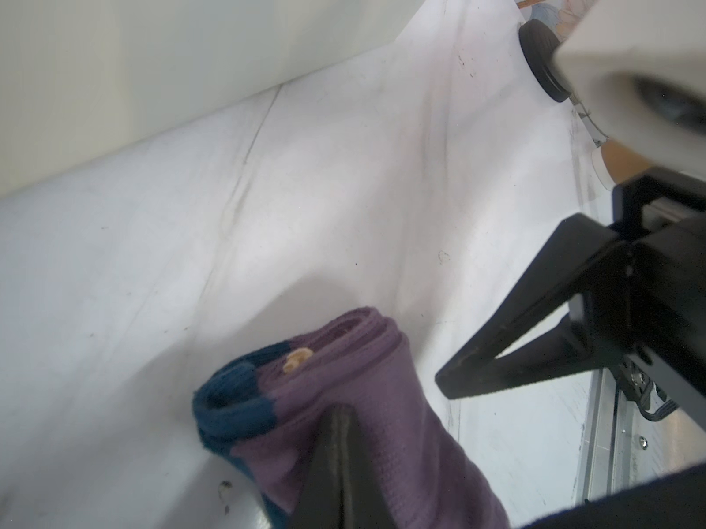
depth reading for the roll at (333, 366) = 94 millimetres.
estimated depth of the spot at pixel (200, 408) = 81 millimetres.
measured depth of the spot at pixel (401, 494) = 88 millimetres.
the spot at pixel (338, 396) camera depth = 93 millimetres.
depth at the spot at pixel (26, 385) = 79 millimetres.
